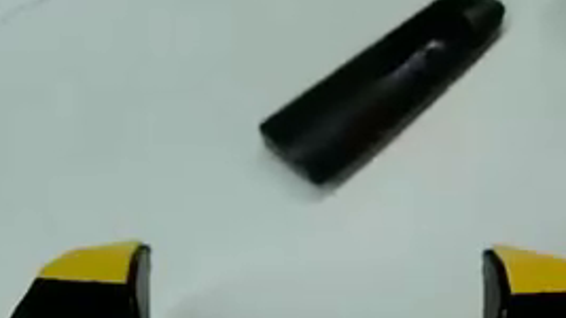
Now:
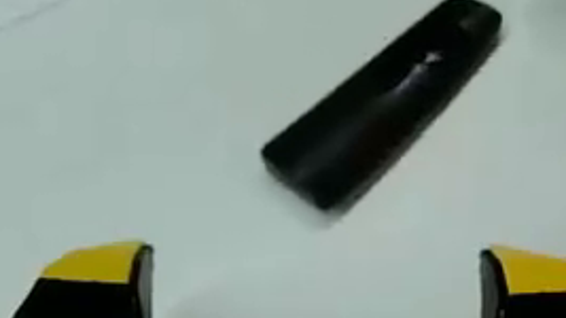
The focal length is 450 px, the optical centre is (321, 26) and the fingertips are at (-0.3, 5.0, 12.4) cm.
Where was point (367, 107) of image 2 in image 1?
[365, 90]
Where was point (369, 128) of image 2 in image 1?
[366, 111]
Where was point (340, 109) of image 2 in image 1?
[338, 91]
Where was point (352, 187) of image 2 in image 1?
[346, 164]
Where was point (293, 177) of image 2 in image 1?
[290, 153]
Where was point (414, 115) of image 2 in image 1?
[411, 99]
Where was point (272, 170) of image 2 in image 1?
[269, 145]
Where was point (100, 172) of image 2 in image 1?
[107, 152]
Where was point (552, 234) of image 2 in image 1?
[555, 233]
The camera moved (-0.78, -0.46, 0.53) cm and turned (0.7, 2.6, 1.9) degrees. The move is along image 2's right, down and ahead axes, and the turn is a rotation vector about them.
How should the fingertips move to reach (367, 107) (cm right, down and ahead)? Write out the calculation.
In image 1: (365, 90)
Lens distortion: small
Without the rotation = (365, 90) rotated by (-0.7, -2.6, -1.9) degrees = (347, 94)
Parallax in x = 347 - 367 = -20 px
Pixels from centre = 347 - 321 = 26 px
Depth = (focal length * move right - pixels from centre * move ahead) / parallax = (450 * (-0.78) - 26 * 0.53) / (-20) = (-351 - 13.78) / (-20) = -364.78 / (-20) = 18.2 cm
Right of the camera = (x - centre x) * depth / focal length = (367 - 321) * 18.2 / 450 = 1.9 cm
Down from the camera = (y - centre y) * depth / focal length = (107 - 26) * 18.2 / 450 = 3.3 cm
Offset = (right, down, depth) - fingertips = (1.9, 3.3, 18.2) - (-0.3, 5.0, 12.4) = (2.2, -1.7, 5.8) cm
Is that point where the fingertips would close? no
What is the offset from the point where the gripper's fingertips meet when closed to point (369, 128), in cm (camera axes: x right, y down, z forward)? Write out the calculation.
In image 1: (366, 111)
Lens distortion: small
Without the rotation = (366, 111) rotated by (-0.7, -2.6, -1.9) degrees = (348, 115)
Parallax in x = 348 - 369 = -21 px
Pixels from centre = 348 - 321 = 27 px
Depth = (focal length * move right - pixels from centre * move ahead) / parallax = (450 * (-0.78) - 27 * 0.53) / (-21) = (-351 - 14.31) / (-21) = -365.31 / (-21) = 17.4 cm
Right of the camera = (x - centre x) * depth / focal length = (369 - 321) * 17.4 / 450 = 1.9 cm
Down from the camera = (y - centre y) * depth / focal length = (128 - 26) * 17.4 / 450 = 3.9 cm
Offset = (right, down, depth) - fingertips = (1.9, 3.9, 17.4) - (-0.3, 5.0, 12.4) = (2.2, -1.1, 5.0) cm
Is that point where the fingertips would close? no
